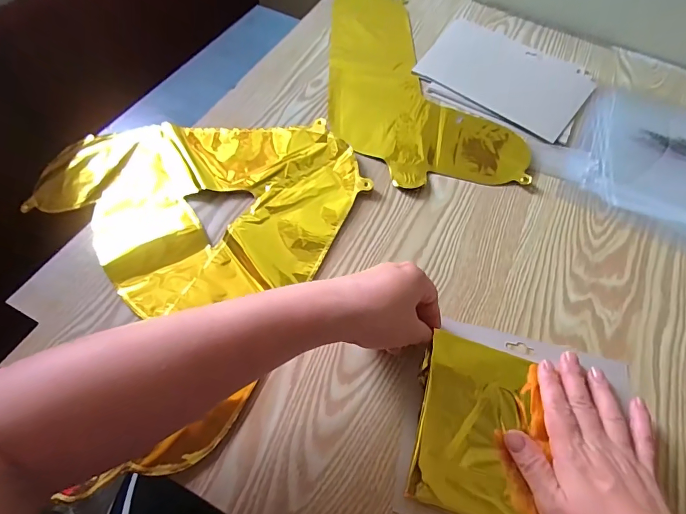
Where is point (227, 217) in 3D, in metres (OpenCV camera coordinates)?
(-0.123, -0.042, 0.416)

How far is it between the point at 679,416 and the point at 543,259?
0.569 feet

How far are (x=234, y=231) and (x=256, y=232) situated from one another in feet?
0.073

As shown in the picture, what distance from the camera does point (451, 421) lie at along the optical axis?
0.313 m

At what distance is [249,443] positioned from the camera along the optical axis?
0.305 meters

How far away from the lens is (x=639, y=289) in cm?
41.3

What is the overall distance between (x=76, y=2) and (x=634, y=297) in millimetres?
926

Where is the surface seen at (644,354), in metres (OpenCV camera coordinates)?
(0.282, 0.091, 0.376)

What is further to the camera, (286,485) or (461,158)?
(461,158)

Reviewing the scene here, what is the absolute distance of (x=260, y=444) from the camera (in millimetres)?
305

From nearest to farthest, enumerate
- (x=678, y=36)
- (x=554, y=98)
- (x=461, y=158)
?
1. (x=461, y=158)
2. (x=554, y=98)
3. (x=678, y=36)

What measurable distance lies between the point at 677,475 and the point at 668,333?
0.130 m

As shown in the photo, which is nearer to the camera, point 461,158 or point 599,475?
point 599,475

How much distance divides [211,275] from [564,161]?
440 mm

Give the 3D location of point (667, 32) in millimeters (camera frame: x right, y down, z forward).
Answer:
(524, -364, 647)

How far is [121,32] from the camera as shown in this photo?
721 mm

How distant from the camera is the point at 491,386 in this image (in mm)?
336

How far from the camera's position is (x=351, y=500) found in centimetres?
29.2

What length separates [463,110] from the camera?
0.539 meters

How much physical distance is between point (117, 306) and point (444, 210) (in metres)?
0.348

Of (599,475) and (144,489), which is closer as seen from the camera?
(599,475)

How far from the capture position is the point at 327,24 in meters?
0.604

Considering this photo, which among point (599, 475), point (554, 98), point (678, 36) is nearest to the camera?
point (599, 475)
